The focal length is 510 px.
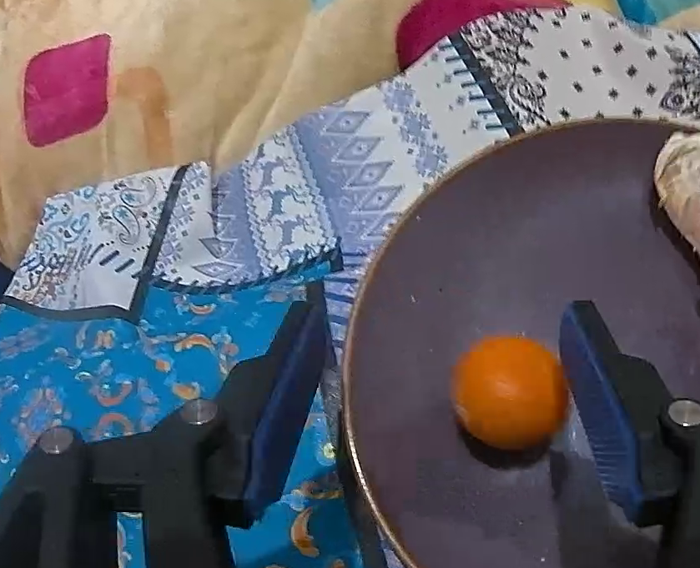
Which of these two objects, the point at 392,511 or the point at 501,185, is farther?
the point at 501,185

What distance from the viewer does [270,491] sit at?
8.3 cm

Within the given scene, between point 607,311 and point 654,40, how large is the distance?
0.19 meters

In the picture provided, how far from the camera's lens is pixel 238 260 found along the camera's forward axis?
29.8 centimetres

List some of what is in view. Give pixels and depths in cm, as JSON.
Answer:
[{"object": "small orange", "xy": [511, 392], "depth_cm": 12.9}, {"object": "dark purple plate", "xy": [485, 246], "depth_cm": 17.3}]

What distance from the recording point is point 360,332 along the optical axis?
0.16 meters

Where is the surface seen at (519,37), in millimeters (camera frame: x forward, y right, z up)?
(255, 94, 138)

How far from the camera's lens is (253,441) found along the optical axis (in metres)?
0.08

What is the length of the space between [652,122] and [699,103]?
0.275ft

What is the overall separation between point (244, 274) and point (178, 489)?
229 millimetres

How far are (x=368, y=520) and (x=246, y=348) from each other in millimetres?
73

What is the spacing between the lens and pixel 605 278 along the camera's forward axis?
16.1 cm

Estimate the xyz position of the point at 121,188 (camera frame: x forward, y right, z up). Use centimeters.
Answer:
(29.4, -14.4, 5.2)

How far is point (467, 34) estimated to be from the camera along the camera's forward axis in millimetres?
260

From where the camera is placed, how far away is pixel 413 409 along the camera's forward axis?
15.2cm

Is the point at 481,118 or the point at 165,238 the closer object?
the point at 481,118

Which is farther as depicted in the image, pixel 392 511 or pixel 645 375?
pixel 392 511

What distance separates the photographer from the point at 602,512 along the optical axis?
0.13m
